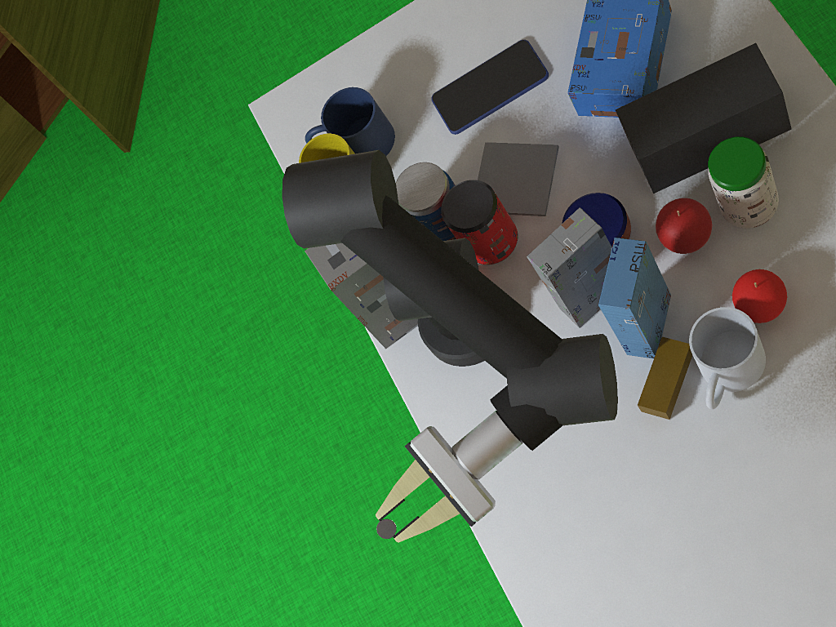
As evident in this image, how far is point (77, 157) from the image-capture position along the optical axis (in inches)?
137.48

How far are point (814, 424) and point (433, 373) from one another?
0.488 metres

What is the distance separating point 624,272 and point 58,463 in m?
1.635

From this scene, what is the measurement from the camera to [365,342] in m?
3.110

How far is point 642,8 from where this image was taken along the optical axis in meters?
2.178

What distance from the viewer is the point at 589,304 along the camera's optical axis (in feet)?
6.811

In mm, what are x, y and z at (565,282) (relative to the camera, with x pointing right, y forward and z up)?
(177, 1994, 38)

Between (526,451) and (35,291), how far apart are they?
1632 mm

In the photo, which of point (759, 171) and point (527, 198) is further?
point (527, 198)

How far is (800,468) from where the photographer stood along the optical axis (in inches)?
76.72

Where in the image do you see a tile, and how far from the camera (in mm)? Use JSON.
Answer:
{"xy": [520, 175], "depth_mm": 2208}

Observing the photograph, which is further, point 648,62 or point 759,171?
point 648,62

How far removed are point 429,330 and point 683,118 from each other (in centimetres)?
41.7

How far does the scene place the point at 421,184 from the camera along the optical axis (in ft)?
7.025

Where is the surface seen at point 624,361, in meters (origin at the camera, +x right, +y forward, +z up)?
(0.259, 2.069, -0.060)

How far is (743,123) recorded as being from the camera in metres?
2.064

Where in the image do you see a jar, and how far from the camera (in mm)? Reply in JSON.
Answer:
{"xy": [743, 182], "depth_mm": 1977}

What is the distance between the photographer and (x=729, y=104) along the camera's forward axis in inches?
80.54

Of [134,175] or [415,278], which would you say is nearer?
[415,278]
